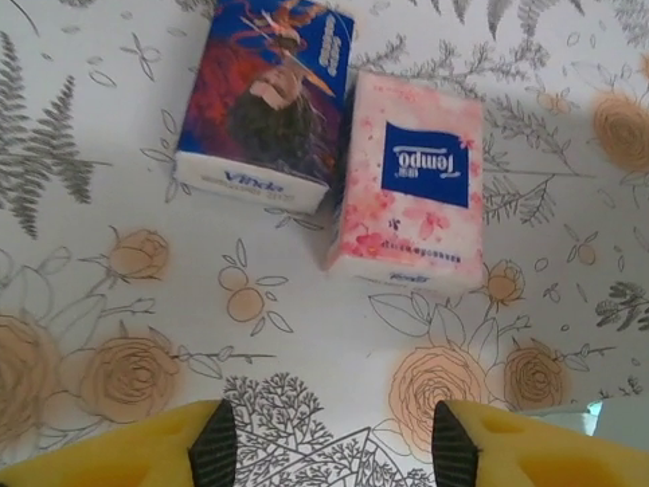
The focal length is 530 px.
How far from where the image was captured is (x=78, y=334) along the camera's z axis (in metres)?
0.162

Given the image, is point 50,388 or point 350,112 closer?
point 50,388

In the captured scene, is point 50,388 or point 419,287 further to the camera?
point 419,287

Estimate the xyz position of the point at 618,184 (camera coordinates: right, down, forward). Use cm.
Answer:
(14.1, -2.8, 24.9)

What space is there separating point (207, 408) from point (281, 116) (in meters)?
0.111

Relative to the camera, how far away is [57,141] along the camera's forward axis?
17.8 centimetres

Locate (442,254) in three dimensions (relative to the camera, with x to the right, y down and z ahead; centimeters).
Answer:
(3.9, 0.4, 17.5)

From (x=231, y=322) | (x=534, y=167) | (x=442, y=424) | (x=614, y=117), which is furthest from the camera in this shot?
(x=614, y=117)

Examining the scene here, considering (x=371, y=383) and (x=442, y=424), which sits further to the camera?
(x=371, y=383)

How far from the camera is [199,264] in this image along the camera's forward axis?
179mm

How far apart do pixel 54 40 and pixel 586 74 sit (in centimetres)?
24.7

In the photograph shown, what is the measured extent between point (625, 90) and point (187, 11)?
0.223 metres

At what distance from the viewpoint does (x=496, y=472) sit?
0.065 metres

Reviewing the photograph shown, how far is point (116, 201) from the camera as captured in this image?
0.178 meters

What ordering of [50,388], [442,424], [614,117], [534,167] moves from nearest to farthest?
[442,424] < [50,388] < [534,167] < [614,117]

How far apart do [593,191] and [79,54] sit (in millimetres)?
226

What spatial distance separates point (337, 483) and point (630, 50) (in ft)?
0.889

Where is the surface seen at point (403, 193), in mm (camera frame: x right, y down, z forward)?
(27, -17, 178)

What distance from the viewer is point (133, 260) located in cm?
17.4

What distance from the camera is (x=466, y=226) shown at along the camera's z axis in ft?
0.594

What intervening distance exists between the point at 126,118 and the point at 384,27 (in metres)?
0.123

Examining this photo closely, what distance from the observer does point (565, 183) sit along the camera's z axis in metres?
0.239

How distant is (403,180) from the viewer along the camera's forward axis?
0.588 feet
